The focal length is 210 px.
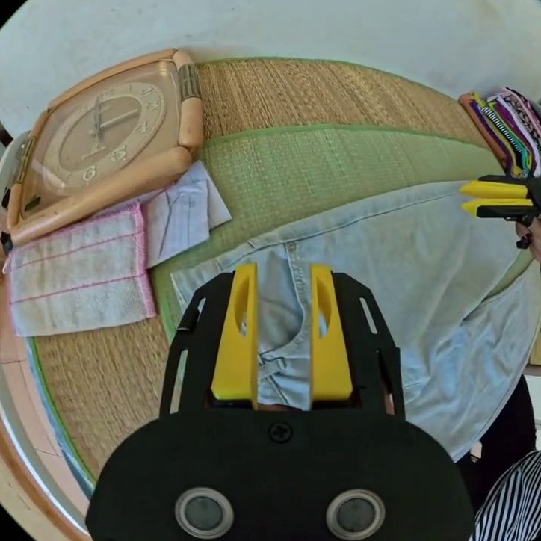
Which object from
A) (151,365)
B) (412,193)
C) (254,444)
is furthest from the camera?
(412,193)

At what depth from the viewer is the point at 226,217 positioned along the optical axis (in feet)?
0.814

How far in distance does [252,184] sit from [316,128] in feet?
0.520

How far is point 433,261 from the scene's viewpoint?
276 mm

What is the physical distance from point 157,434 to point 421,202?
0.420m

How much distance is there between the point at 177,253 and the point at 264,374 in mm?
169

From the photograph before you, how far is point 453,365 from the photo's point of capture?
8.95 inches

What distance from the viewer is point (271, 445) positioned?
0.141 feet

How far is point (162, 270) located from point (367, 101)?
0.504 metres

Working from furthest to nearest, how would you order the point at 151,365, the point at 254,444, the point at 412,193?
the point at 412,193
the point at 151,365
the point at 254,444

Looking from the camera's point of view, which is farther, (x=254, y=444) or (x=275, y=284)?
(x=275, y=284)

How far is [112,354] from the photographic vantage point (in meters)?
0.207

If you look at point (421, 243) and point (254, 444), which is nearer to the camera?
point (254, 444)

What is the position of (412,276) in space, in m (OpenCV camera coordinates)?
(0.206, 0.009, 0.266)

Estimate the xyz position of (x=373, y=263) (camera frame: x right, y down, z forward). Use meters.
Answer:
(0.137, -0.010, 0.261)

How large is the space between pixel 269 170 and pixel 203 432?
0.290 meters

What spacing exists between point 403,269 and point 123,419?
43.3 cm

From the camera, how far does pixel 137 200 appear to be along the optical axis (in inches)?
9.06

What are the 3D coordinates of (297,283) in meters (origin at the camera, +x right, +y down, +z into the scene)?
(0.031, 0.015, 0.244)

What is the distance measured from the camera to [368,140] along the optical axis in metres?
0.311

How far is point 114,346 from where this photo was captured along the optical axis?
0.209 metres

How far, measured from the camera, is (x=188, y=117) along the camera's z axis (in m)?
0.209
